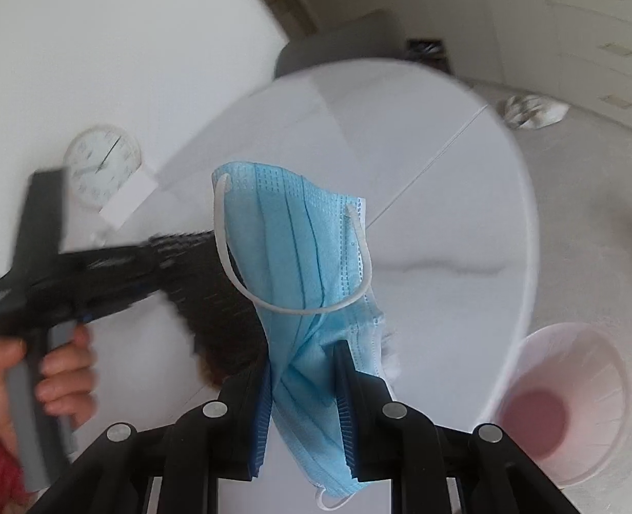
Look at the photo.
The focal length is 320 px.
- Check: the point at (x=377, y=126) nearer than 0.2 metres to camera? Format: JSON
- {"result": false}
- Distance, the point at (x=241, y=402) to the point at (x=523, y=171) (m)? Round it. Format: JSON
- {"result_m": 0.38}
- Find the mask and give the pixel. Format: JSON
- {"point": [299, 252]}
